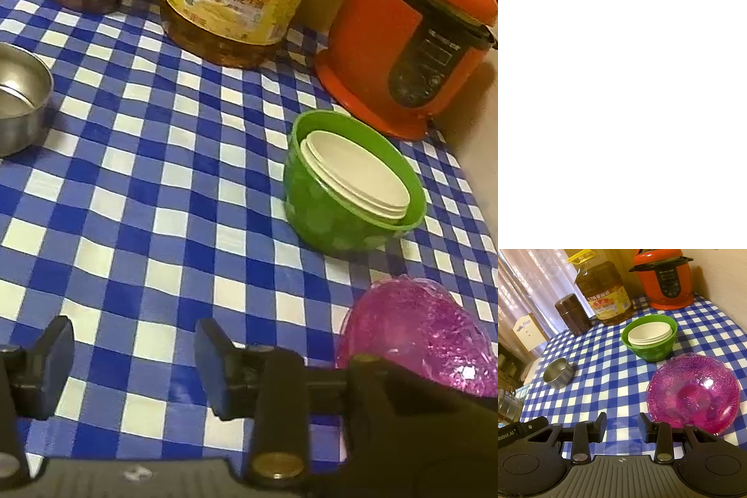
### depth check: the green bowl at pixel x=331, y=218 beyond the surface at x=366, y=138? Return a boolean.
False

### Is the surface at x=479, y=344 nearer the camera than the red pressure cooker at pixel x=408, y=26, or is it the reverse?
surface at x=479, y=344

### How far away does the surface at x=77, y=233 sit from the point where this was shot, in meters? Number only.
0.350

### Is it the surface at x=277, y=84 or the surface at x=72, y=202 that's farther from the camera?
surface at x=277, y=84

